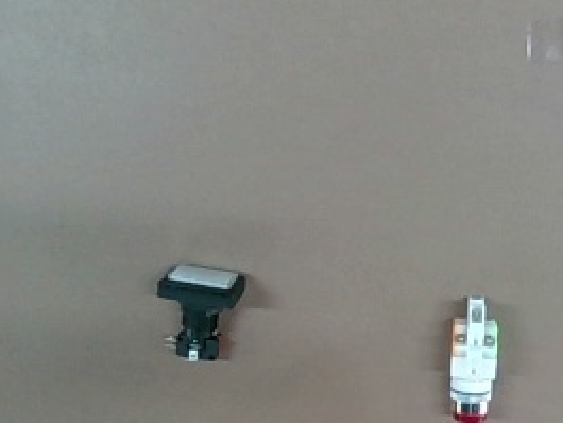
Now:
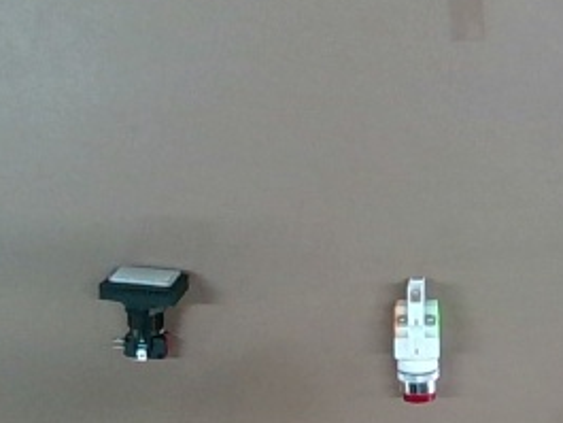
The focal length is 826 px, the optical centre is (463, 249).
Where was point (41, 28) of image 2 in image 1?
[119, 20]
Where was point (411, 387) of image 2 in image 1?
[463, 407]
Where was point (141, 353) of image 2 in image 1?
[192, 354]
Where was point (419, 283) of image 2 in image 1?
[479, 303]
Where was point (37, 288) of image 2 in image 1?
[92, 280]
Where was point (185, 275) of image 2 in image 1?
[243, 277]
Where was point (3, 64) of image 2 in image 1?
[77, 53]
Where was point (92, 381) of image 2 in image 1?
[140, 378]
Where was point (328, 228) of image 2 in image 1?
[391, 241]
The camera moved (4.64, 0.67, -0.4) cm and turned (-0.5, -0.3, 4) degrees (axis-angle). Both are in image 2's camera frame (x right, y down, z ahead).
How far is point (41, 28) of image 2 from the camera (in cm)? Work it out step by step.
Match in image 1: (119, 20)
Lens distortion: small
With the camera's turn undone = (119, 20) rotated by (0.5, 0.3, -4) degrees = (108, 37)
Disparity in x = 108 - 41 = 67 px
Pixels from centre = 108 - 463 = -355 px
Depth = (focal length * move right - pixels from centre * move ahead) / disparity = (826 * 4.64 - (-355) * (-0.4)) / 67 = (3832.64 - 142) / 67 = 3690.64 / 67 = 55.1 cm
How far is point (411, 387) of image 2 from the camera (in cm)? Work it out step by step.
Match in image 1: (463, 407)
Lens distortion: small
With the camera's turn undone = (463, 407) rotated by (0.5, 0.3, -4) degrees = (478, 399)
Disparity in x = 478 - 411 = 67 px
Pixels from centre = 478 - 463 = 15 px
Depth = (focal length * move right - pixels from centre * move ahead) / disparity = (826 * 4.64 - 15 * (-0.4)) / 67 = (3832.64 - (-6)) / 67 = 3838.64 / 67 = 57.3 cm
